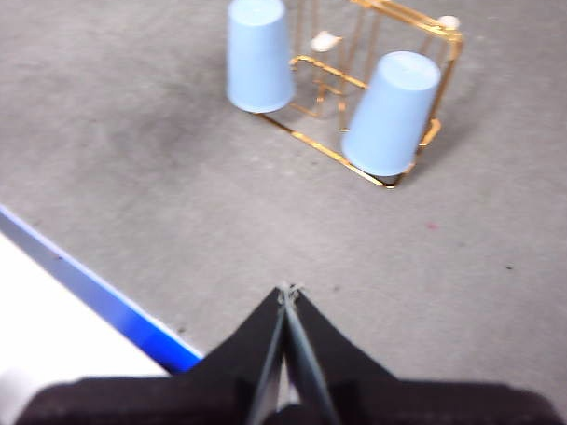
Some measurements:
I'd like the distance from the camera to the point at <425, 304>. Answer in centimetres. 42.7
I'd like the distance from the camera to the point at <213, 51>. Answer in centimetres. 62.1
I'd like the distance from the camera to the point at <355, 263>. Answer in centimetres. 45.1
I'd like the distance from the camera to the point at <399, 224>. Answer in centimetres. 47.3
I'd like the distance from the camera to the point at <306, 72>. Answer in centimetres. 59.7
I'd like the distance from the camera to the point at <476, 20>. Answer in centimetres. 64.2
